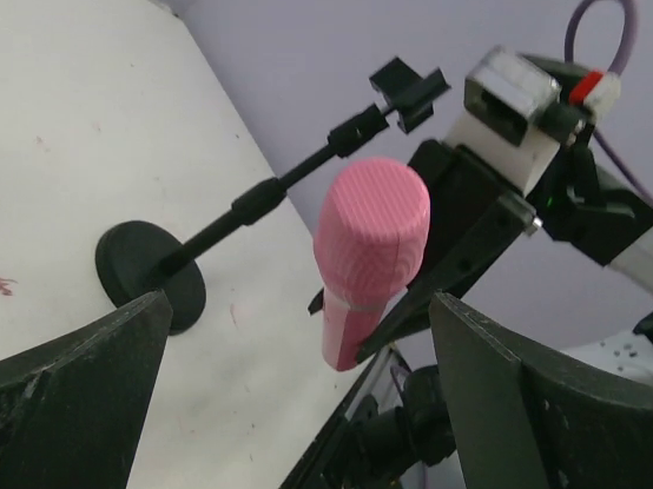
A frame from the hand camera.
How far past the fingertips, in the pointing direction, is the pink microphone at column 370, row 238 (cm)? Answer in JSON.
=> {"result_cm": 2.5}
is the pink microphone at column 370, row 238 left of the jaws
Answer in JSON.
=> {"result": false}
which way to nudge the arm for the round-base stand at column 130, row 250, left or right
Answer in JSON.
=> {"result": "left"}
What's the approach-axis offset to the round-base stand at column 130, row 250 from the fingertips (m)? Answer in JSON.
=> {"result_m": 0.164}
